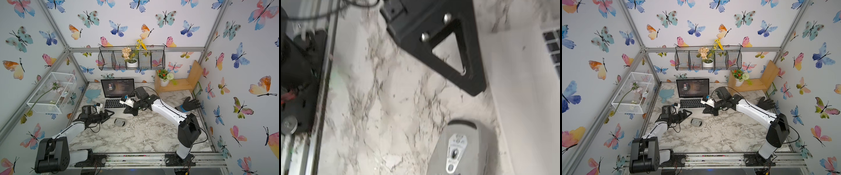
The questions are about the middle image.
[request] How far does pixel [472, 161] lie from the point of view of this shot? Roughly is fine.
[reply] 234 millimeters.
[request] Is the separation between pixel [361, 71] and the camera under 200 millimeters? Return a boolean.
[reply] False
[request] Depth of the grey mouse at [459, 163] from the viewer? Roughly is fine.
[reply] 239 millimeters.
